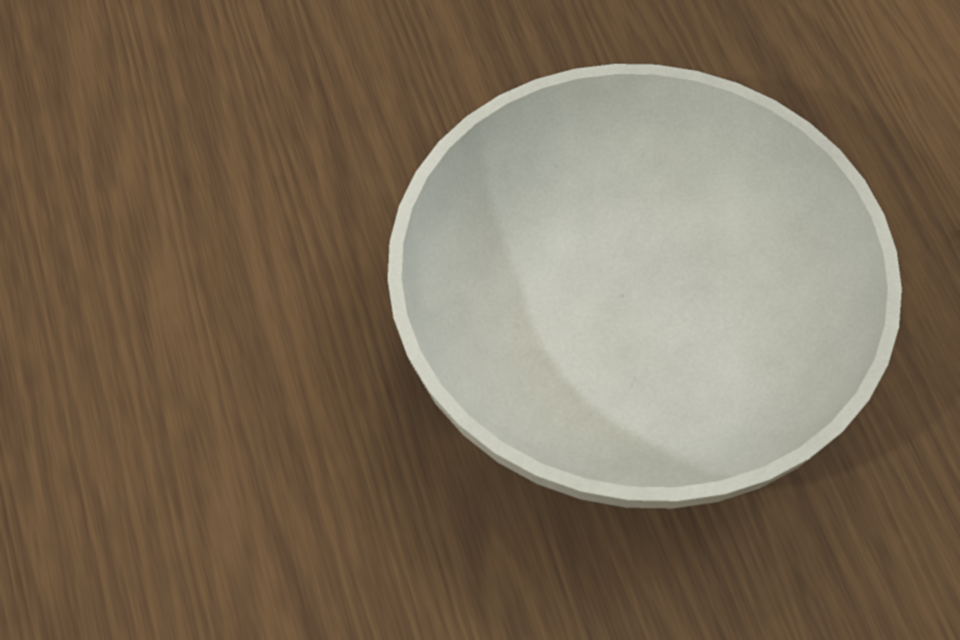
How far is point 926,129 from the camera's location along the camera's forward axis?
417 mm

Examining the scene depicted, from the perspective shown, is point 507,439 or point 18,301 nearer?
point 507,439

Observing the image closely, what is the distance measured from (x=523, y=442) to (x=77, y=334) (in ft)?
0.370

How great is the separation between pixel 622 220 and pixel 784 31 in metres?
0.080

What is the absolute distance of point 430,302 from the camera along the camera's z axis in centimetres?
36.8

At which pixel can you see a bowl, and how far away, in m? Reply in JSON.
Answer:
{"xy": [644, 285], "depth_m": 0.387}

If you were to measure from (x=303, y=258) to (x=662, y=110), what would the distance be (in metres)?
0.095

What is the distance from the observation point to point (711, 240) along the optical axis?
392 mm

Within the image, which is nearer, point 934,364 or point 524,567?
point 524,567

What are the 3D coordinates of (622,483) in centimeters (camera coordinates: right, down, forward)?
(3.1, 3.6, 35.1)

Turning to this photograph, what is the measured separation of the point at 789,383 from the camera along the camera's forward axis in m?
0.368

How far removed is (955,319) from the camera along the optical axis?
1.273ft

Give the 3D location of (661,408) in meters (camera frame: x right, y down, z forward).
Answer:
(0.042, 0.021, 0.371)

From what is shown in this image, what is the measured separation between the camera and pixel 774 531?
0.360 metres

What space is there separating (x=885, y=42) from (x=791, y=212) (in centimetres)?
7.7

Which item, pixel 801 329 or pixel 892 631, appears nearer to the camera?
pixel 892 631

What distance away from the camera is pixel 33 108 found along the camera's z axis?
0.418 meters

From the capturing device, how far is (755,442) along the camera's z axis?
35.8 centimetres
